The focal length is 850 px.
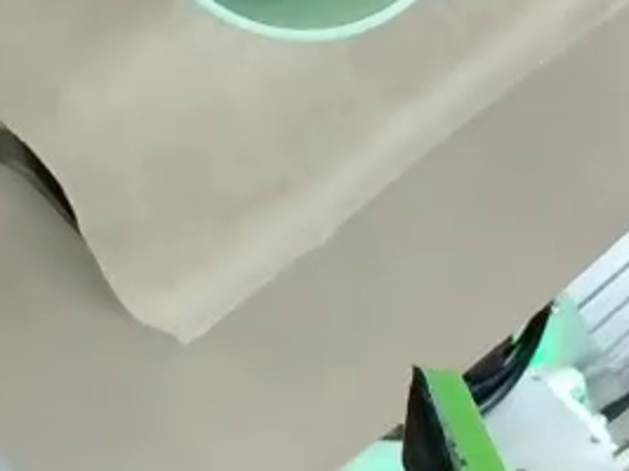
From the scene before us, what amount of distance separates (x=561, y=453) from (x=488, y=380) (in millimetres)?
76

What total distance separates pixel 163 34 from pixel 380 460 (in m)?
0.39

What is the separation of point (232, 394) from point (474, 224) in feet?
0.49

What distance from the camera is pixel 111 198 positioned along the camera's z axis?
35.4 cm

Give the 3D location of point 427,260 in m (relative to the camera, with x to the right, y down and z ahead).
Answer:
(0.058, 0.013, 0.434)

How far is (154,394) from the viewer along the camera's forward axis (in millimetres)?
415

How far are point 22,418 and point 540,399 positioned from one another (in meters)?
0.38

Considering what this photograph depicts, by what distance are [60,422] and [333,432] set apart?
14.5cm

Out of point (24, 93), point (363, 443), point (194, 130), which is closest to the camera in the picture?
point (24, 93)

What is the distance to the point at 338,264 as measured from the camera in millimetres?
418

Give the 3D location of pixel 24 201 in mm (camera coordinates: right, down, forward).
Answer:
(-126, -14, 357)

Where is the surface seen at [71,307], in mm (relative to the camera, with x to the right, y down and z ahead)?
(-111, 34, 383)

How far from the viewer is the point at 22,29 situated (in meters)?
0.32

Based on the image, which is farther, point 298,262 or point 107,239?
point 298,262

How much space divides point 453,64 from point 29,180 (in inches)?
7.58

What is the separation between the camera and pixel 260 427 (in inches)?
17.37

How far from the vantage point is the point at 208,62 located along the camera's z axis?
35.7 centimetres

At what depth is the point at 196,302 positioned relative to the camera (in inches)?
15.19

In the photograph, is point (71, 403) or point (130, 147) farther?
point (71, 403)

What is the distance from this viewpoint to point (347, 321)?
0.43 metres

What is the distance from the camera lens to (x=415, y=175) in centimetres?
41.4

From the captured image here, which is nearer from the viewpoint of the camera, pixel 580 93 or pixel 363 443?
pixel 580 93

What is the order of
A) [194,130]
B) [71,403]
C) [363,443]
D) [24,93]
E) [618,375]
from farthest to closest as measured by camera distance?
[618,375] → [363,443] → [71,403] → [194,130] → [24,93]
